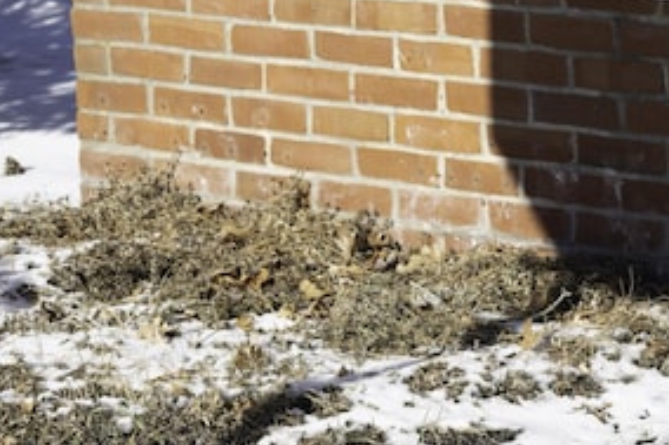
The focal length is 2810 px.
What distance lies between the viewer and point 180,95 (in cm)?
829

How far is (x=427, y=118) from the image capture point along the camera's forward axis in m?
7.69

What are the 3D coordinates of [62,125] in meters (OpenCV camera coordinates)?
(-0.93, -0.33, 9.66)

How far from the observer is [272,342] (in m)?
7.05

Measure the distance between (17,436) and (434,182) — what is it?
1.69 m

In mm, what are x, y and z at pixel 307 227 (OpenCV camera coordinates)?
(-76, 13, 7894)

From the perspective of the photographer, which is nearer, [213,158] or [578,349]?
[578,349]

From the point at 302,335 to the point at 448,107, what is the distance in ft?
2.92

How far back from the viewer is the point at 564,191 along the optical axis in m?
7.42

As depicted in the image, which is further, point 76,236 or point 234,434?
point 76,236

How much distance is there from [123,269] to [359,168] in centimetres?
75

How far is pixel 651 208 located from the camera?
7255 millimetres

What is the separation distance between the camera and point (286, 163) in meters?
8.06

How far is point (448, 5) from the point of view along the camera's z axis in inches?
298

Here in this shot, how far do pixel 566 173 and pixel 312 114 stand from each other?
2.93 ft

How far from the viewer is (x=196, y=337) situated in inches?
281

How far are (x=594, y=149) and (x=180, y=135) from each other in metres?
1.51

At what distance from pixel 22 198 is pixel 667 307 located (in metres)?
2.41

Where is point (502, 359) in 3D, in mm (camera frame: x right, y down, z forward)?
(405, 329, 6773)

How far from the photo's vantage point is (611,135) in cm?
730
